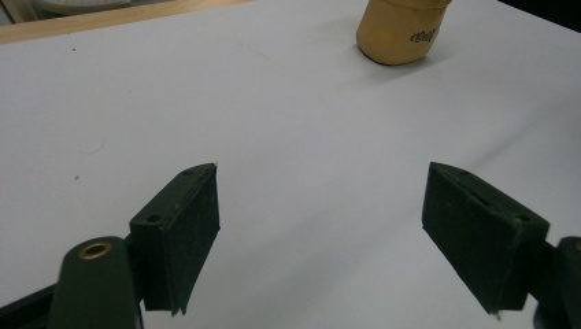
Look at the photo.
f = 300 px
State how much farther from the camera the surface at (481, 152) is than the surface at (228, 266). Report lengths in cm. Tell me briefly.
Answer:
7.6 cm, approximately.
Please report the distance between the lens and the surface at (351, 43). Report lengths in cm. Tell me briefly.
Answer:
It's 34.7 cm away.
What distance separates the surface at (489, 144) from the camera, in cm? Tell me briefly.
Answer:
Around 24.9 cm.
Estimate the camera's range to the surface at (136, 54). Report lengths in cm. Tell me briefly.
Answer:
It's 29.9 cm away.
Is the camera more than 51 cm away from the surface at (558, 200)?
Answer:
no
What depth would a depth sensor at the camera report for the surface at (395, 230), in cm? Tell me briefly.
Answer:
Somewhere near 18.9 cm.
